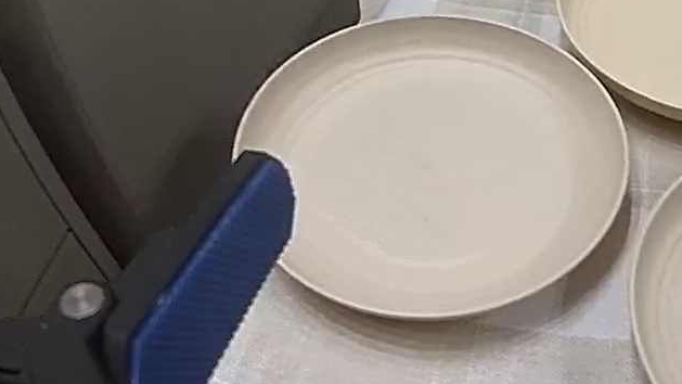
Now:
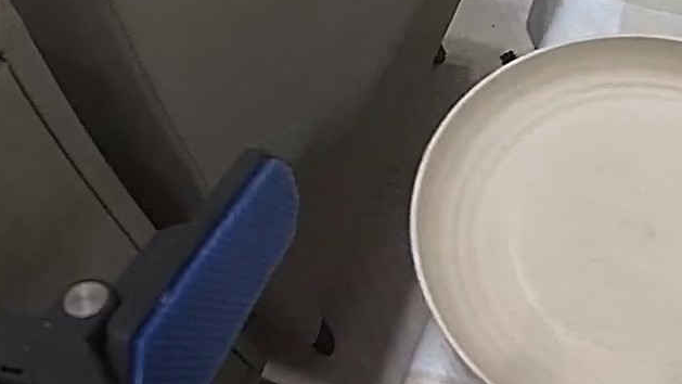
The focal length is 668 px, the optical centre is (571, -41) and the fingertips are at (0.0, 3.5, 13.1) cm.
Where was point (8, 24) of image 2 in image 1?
out of view
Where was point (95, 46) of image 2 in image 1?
[16, 16]
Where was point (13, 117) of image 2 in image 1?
out of view
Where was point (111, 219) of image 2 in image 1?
[26, 162]
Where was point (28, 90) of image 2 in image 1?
out of view
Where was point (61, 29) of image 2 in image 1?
out of view
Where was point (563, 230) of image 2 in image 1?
[356, 162]
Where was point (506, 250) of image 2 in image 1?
[312, 178]
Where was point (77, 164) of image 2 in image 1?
[2, 110]
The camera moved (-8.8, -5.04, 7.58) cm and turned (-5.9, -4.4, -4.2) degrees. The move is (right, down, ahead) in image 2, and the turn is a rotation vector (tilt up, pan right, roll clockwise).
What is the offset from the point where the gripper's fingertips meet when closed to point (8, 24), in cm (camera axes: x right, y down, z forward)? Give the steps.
In image 1: out of view, so can't triangulate
Depth ≈ 16.2 cm
Right of the camera ≈ -18.7 cm
Down from the camera ≈ 2.1 cm
From the fingertips = (right, down, depth) − fingertips = (-18.7, 2.1, 16.2) − (0.0, 3.5, 13.1) = (-18.7, -1.4, 3.1) cm
Is that point where the fingertips would close? no
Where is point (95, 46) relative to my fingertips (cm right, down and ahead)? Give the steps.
In image 1: (16, 16)
Lens distortion: too large to triangulate
Depth ≈ 19.5 cm
Right of the camera ≈ -17.2 cm
Down from the camera ≈ 3.1 cm
From the fingertips = (right, down, depth) − fingertips = (-17.2, 3.1, 19.5) − (0.0, 3.5, 13.1) = (-17.2, -0.4, 6.4) cm
Is that point where the fingertips would close? no
